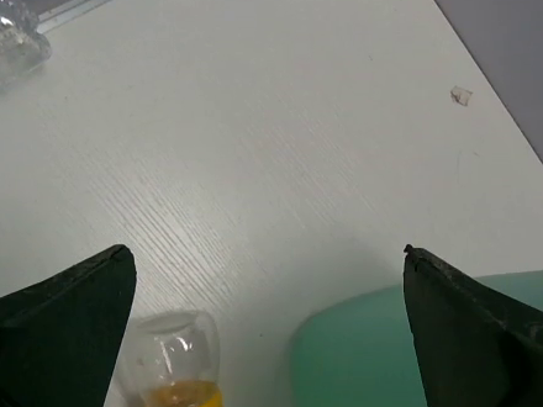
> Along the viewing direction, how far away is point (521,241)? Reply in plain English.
Looks like 54.4 cm.
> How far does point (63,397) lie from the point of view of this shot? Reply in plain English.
The camera is 10.5 cm from point (63,397).
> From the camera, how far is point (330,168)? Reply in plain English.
Estimated at 46.5 cm.
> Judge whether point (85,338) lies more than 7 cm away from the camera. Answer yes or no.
Yes.
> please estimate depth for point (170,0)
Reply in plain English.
Somewhere near 43.2 cm.
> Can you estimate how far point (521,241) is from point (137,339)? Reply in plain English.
Best guess: 42.9 cm.
